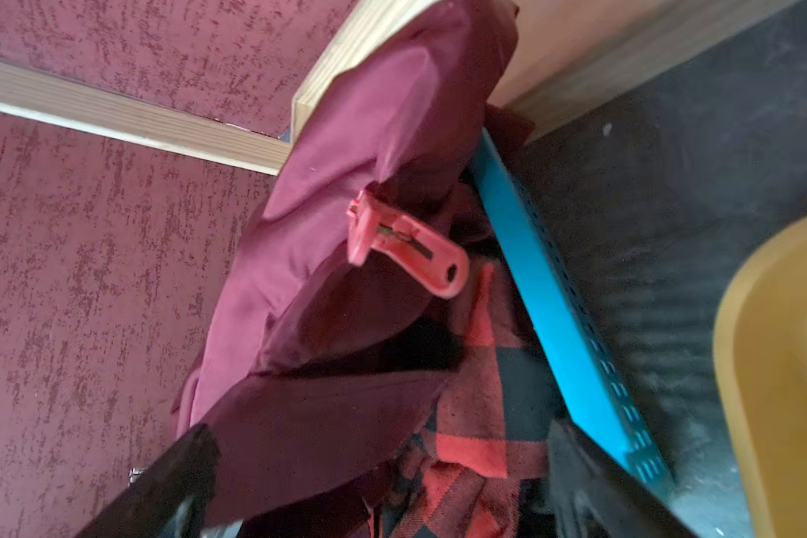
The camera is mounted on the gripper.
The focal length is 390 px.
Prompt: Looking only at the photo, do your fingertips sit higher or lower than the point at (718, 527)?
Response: Higher

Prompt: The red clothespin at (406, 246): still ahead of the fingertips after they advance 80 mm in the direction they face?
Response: No

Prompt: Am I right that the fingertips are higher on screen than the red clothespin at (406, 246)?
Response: No

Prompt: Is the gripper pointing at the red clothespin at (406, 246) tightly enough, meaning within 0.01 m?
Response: No

